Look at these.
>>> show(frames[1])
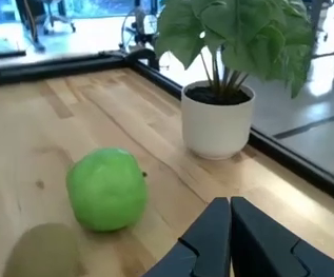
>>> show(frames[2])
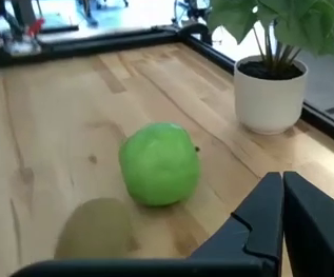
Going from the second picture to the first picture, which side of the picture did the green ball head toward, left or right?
Left.

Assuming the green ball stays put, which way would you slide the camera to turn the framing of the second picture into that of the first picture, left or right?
Right.

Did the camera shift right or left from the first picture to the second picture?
Left.

